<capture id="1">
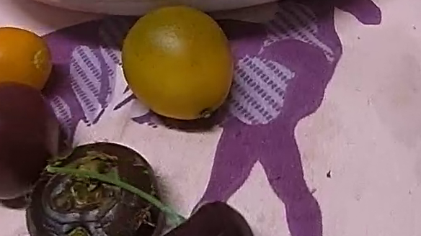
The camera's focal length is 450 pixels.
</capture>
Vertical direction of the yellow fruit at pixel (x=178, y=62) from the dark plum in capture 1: up
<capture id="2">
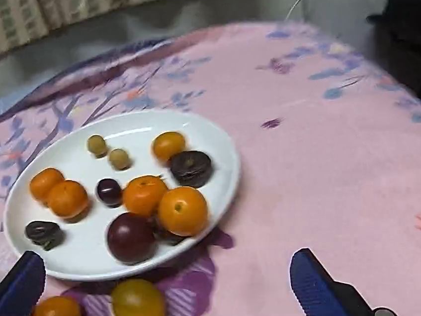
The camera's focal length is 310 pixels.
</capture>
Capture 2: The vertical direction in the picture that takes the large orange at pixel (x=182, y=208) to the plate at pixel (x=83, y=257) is down.
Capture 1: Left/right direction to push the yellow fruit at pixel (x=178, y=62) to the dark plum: left.
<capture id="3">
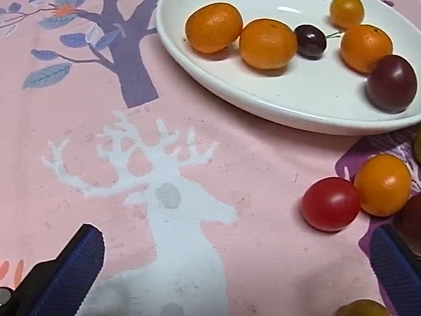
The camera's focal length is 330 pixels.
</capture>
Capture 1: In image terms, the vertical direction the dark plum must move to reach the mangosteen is down.
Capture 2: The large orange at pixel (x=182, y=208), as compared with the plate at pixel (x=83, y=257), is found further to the right in the image.
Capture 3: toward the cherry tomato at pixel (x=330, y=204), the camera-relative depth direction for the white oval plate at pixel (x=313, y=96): closer
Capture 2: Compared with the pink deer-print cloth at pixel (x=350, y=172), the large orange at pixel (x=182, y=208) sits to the left in the photo.
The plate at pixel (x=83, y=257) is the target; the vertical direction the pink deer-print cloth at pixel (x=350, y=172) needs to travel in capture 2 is down.
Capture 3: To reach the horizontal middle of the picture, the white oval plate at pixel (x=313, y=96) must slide left.
